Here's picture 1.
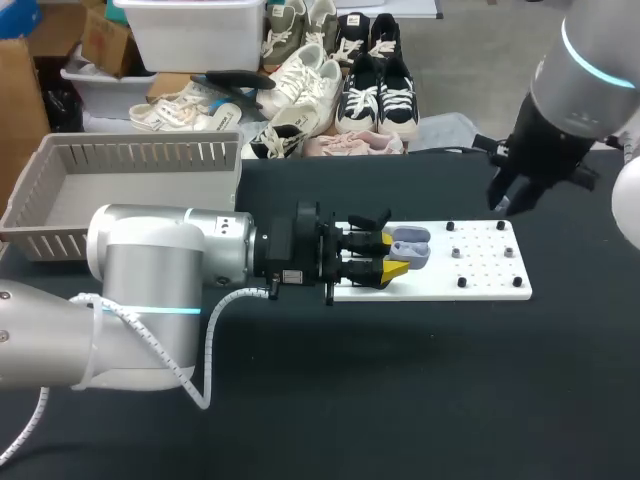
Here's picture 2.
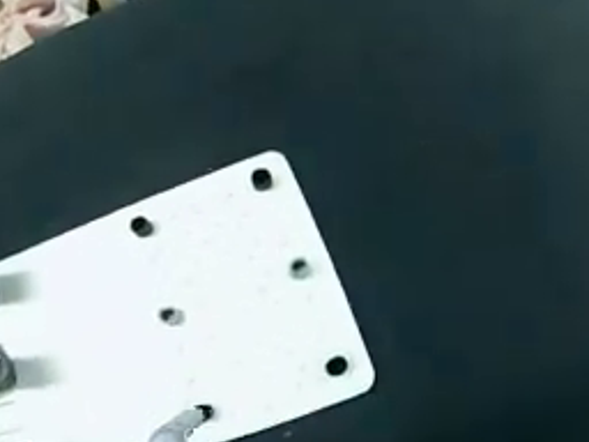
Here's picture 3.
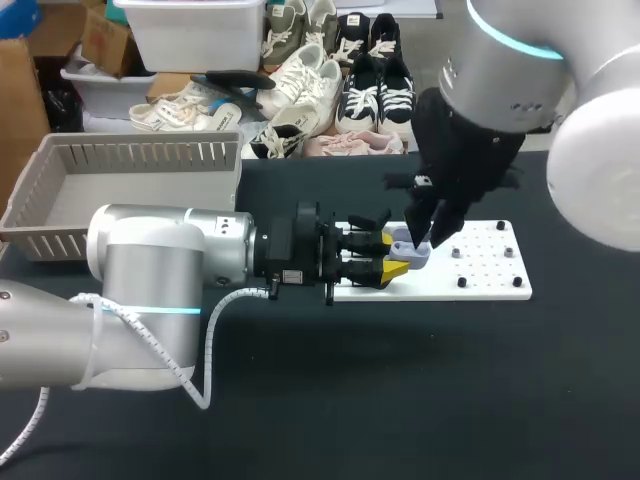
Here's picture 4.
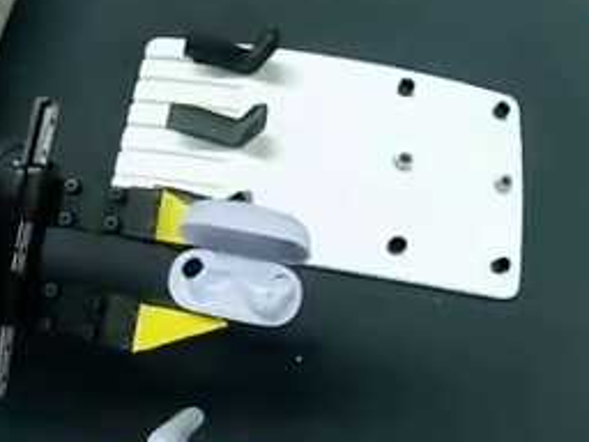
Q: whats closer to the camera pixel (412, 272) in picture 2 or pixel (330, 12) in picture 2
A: pixel (412, 272) in picture 2
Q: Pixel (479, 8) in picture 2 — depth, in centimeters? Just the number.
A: 36.4
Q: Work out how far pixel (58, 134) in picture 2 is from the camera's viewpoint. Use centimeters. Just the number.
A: 32.9
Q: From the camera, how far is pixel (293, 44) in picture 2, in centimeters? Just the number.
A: 34.9
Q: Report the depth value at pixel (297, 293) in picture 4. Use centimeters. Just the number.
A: 17.9
